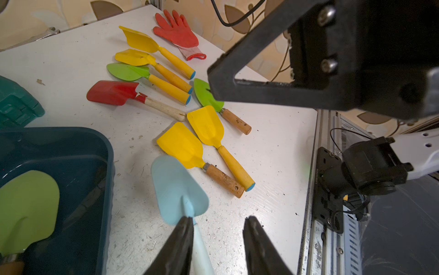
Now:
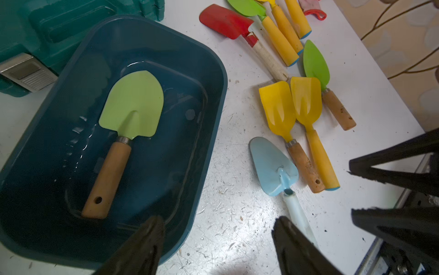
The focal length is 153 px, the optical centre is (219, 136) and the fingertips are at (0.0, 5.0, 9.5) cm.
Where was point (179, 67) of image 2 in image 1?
[69, 151]
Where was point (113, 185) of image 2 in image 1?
out of view
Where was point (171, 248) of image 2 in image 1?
out of view
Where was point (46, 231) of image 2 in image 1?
out of view
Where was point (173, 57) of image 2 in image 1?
[59, 146]
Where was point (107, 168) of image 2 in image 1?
out of view
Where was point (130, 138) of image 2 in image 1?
[20, 252]
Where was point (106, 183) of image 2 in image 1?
out of view
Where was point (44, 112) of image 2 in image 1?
out of view
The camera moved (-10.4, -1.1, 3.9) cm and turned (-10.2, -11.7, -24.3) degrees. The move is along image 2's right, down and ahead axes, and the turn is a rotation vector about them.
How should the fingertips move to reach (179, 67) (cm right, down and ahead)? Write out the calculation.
Match in image 1: (69, 151)
Lens distortion: small
Without the rotation = (69, 151) rotated by (10.2, 11.7, 24.3) degrees = (128, 75)
Shift in x = 128 - 179 = -51 px
Pixels from centre = 128 - 219 = -91 px
Depth = (focal length * move right - pixels from centre * move ahead) / shift = (153 * (-10.4) - (-91) * 3.9) / (-51) = (-1591.2 - (-354.9)) / (-51) = -1236.3 / (-51) = 24.2 cm
Right of the camera ~ -6.3 cm
Down from the camera ~ -10.2 cm
From the fingertips = (right, down, depth) - fingertips = (-6.3, -10.2, 24.2) - (0.0, 5.0, 9.5) = (-6.3, -15.2, 14.7) cm
Is that point where the fingertips would close? no
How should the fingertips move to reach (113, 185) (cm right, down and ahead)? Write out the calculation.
Match in image 1: out of view, so can't triangulate
Depth by eye ~ 17.4 cm
Right of the camera ~ -12.0 cm
Down from the camera ~ 5.2 cm
From the fingertips = (right, down, depth) - fingertips = (-12.0, 5.2, 17.4) - (0.0, 5.0, 9.5) = (-12.0, 0.2, 7.9) cm
Is that point where the fingertips would close? no
